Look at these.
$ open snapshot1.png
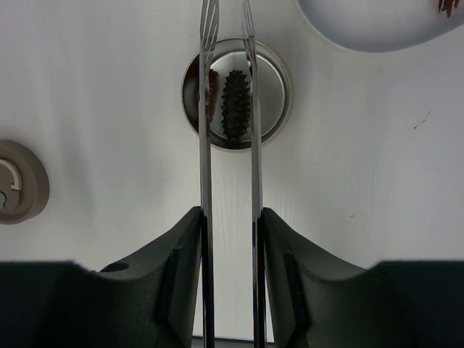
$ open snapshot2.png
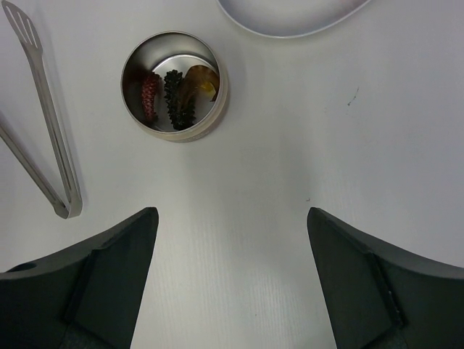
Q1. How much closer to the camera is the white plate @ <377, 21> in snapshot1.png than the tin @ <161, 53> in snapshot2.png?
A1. 5.1cm.

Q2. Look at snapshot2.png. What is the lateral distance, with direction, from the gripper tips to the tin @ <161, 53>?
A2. Left by 8.5cm.

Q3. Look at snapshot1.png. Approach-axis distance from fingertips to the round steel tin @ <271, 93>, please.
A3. Roughly 19.8cm.

